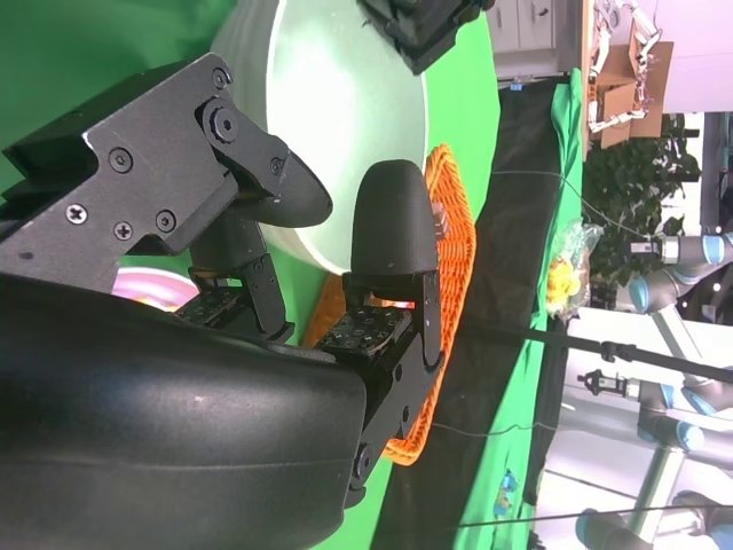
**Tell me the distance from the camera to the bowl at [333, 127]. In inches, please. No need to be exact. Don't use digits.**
thirteen inches

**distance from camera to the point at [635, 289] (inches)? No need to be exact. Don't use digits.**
sixty-one inches

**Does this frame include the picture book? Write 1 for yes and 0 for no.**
0

